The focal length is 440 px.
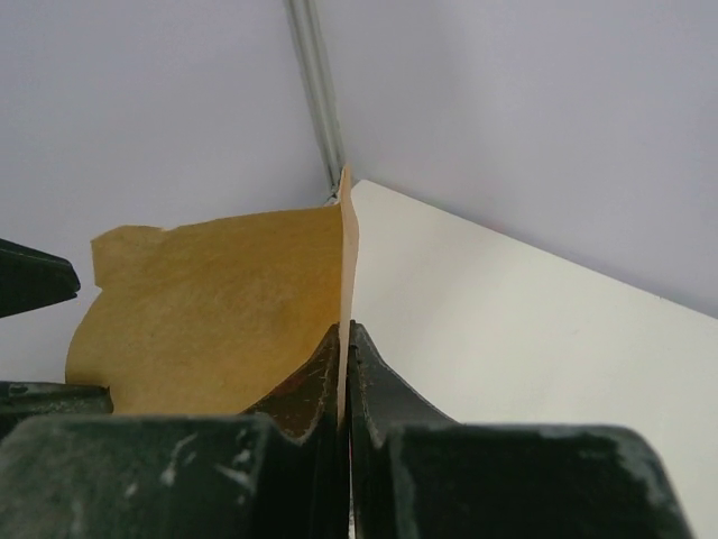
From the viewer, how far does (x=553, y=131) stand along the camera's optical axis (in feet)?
1.684

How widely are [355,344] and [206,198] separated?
579 millimetres

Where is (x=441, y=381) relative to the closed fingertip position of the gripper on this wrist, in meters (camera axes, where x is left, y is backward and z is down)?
(-0.102, -0.373, 0.108)

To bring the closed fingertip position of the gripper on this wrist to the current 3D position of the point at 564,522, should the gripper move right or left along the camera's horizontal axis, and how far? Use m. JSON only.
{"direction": "right", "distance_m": 0.018}

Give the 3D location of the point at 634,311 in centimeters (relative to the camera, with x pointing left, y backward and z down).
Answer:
(-34.5, -54.6, 4.8)

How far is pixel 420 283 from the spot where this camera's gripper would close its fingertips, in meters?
0.482

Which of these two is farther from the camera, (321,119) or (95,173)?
(321,119)

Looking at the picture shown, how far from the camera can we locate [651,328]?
0.527 metres

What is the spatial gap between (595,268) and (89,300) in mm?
675

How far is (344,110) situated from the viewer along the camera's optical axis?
718 millimetres

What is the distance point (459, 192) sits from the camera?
674 millimetres

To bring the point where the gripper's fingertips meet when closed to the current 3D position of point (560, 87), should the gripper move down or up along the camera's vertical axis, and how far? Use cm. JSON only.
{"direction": "up", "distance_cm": 22.3}

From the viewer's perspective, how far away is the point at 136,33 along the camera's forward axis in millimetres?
481

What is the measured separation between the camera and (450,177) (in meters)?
0.667

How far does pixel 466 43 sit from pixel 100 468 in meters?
0.575

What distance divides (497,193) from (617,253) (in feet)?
0.571

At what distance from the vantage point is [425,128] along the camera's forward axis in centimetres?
63.5

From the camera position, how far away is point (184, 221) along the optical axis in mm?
627

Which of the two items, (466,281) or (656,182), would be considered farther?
(466,281)

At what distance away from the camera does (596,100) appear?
0.460m

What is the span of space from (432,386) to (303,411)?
1.528 feet

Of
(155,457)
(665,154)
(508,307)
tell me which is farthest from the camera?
(508,307)

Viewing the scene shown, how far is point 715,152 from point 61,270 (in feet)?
1.759

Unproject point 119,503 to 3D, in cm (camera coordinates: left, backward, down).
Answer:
(1.6, -2.9, 1.6)

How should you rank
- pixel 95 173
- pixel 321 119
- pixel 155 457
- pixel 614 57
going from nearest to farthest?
1. pixel 155 457
2. pixel 614 57
3. pixel 95 173
4. pixel 321 119

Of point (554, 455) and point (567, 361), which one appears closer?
point (554, 455)

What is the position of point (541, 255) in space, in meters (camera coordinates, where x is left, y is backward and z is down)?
(-0.259, -0.623, -0.025)
